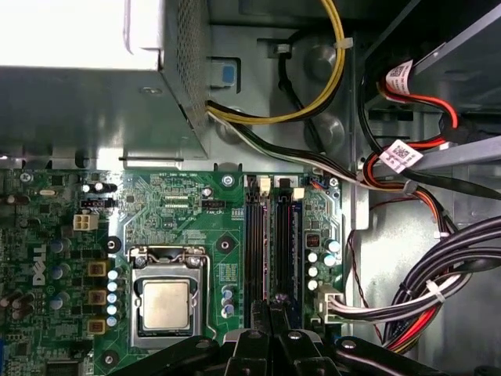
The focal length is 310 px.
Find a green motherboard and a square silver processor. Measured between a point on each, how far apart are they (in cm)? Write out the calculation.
Green motherboard: at (127, 262), depth: about 20.4 cm
Square silver processor: at (166, 297), depth: about 20.1 cm
Gap across the image: about 3.4 cm
Depth gap = 20.4 - 20.1 = 0.3 cm
Straight-line distance = sqrt(gap across the image^2 + depth gap^2) = sqrt(3.4^2 + 0.3^2) = 3.4 cm
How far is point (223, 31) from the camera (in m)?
0.225
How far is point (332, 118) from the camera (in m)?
0.228
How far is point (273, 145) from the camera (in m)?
0.211
